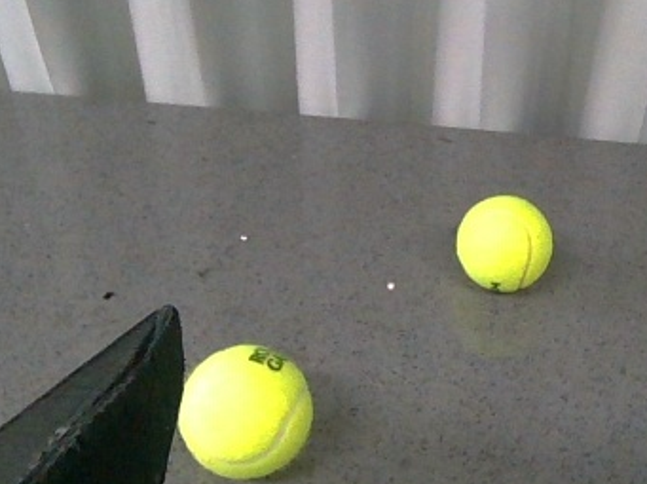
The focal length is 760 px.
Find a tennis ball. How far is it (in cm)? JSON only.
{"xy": [247, 410], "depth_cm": 36.7}
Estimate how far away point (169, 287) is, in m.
0.518
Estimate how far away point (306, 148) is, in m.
0.696
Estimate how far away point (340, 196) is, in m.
0.629
